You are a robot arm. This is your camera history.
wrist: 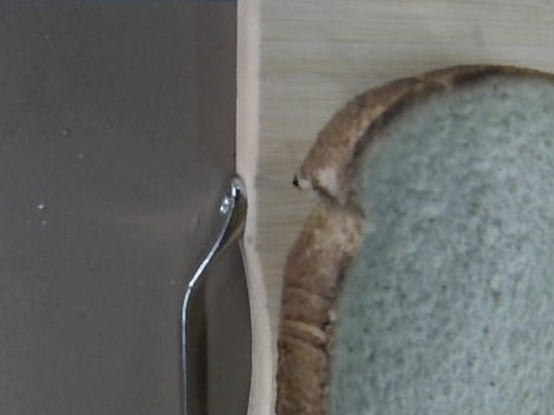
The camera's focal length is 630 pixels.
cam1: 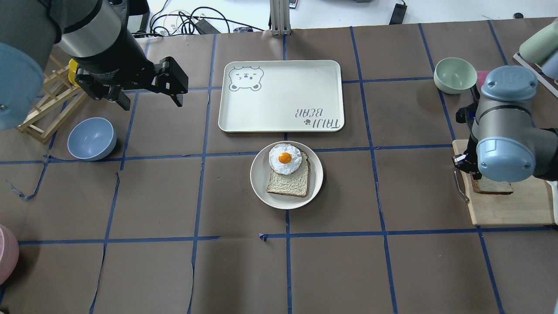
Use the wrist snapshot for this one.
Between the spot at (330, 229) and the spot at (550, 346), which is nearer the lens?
the spot at (330, 229)
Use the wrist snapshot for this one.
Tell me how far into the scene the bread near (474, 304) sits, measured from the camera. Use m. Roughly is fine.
0.17 metres
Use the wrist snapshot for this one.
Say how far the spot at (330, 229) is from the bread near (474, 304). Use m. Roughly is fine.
0.05 metres
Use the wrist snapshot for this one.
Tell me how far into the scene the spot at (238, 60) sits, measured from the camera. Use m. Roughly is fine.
0.17 metres
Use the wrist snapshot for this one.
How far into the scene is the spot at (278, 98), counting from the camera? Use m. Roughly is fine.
0.16 metres
